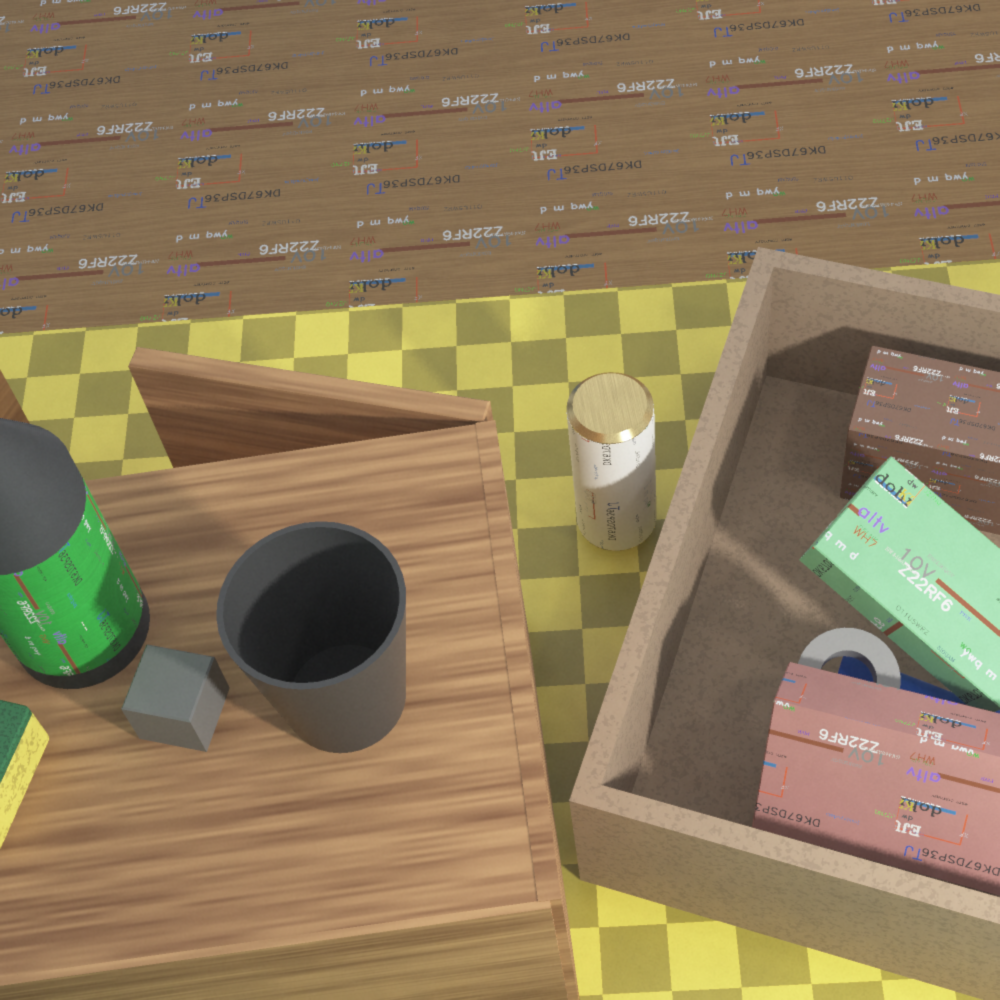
> Kindly provide the distance between the block at (176,697) and the cup at (321,631). Give it in centimetres. Answer in a sentence.
That's roughly 7.8 centimeters.
> Let me know the depth of the can at (613,460). Give it in centimetres. Answer in a sentence.
I'd estimate 106.1 centimeters.
> How far does the spot at (250,768) lie from the point of view of this shot? Give it in centimetres. Tell me briefly.
Around 83.7 centimeters.
> How far away does the spot at (659,515) sit from the point where this was shot? Give it in centimetres. Tell me briefly.
116.8 centimeters from the camera.
> farther from camera: the spot at (684,149) or the block at (176,697)? Tell me briefly.
The spot at (684,149), I'd say.
> Looking at this photo, what's the depth of the cup at (321,631)? Give it in centimetres. Answer in a sentence.
Its depth is about 85.2 centimeters.
> From the camera, how far is the spot at (120,539)? Give it in centimetres. Answer in a sentence.
The depth is 91.4 centimeters.
